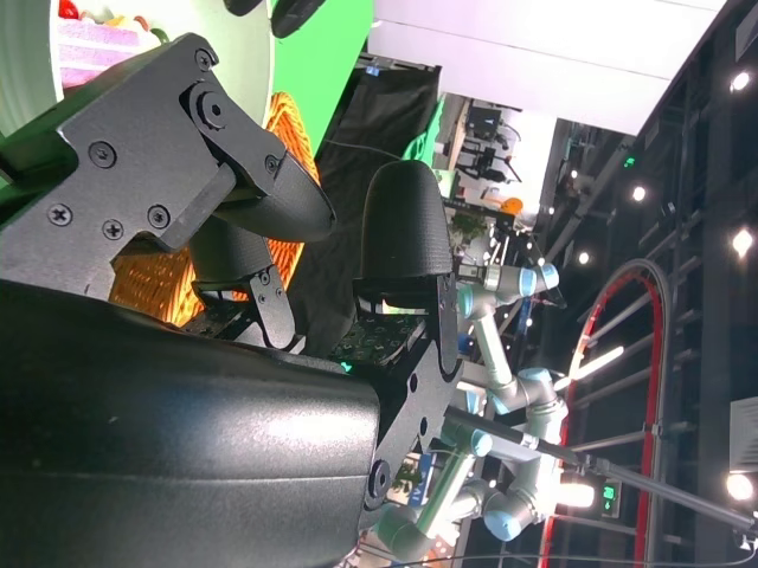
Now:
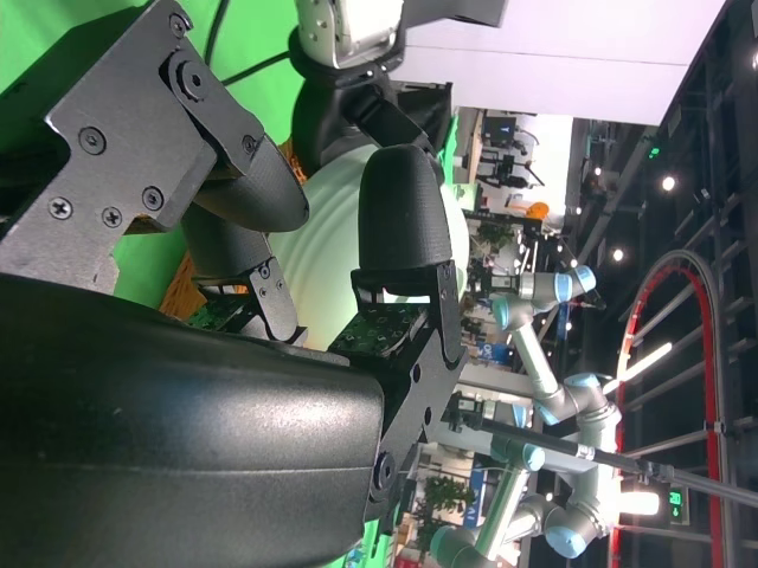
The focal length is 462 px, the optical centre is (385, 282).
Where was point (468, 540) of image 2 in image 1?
[410, 518]
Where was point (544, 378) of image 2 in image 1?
[499, 368]
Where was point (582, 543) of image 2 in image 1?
[517, 528]
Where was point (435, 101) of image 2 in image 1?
[422, 83]
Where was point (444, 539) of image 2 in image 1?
[387, 515]
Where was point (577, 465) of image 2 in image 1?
[521, 454]
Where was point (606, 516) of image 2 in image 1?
[543, 505]
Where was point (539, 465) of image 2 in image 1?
[485, 451]
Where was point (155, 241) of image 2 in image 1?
hidden
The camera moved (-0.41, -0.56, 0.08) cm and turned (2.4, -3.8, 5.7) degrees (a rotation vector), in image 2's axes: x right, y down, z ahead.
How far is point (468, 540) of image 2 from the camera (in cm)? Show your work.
In image 1: (410, 518)
Lens distortion: small
With the camera's turn undone = (410, 518) rotated by (-2.4, 3.8, -5.7) degrees = (467, 540)
Disparity in x = 467 - 468 = -1 px, too small to triangulate
Depth ≈ 135.7 cm
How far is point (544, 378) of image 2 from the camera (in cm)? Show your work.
In image 1: (499, 368)
Lens distortion: small
With the camera's turn undone = (499, 368) rotated by (-2.4, 3.8, -5.7) degrees = (542, 376)
Disparity in x = 542 - 544 = -2 px, too small to triangulate
Depth ≈ 153.9 cm
